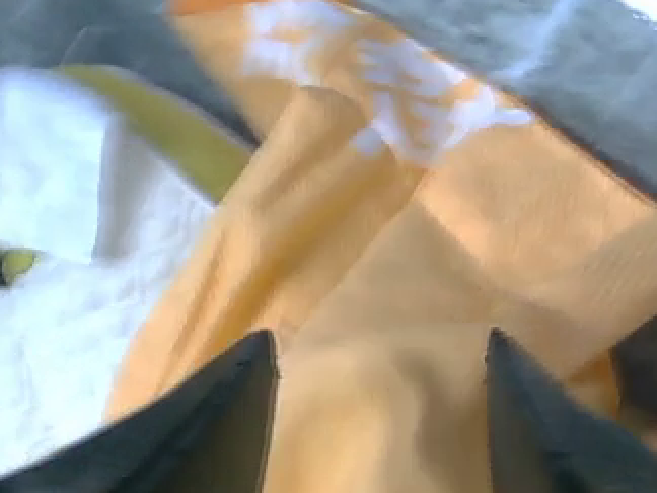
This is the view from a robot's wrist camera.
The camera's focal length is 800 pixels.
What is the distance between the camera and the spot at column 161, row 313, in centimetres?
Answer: 26 centimetres
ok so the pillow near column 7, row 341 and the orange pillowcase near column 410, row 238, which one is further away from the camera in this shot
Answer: the pillow
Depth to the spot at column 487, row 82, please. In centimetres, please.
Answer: 28 centimetres
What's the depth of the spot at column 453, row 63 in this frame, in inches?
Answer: 11 inches
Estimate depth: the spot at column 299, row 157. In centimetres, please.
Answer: 25 centimetres
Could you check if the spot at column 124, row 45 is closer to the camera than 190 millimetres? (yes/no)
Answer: no
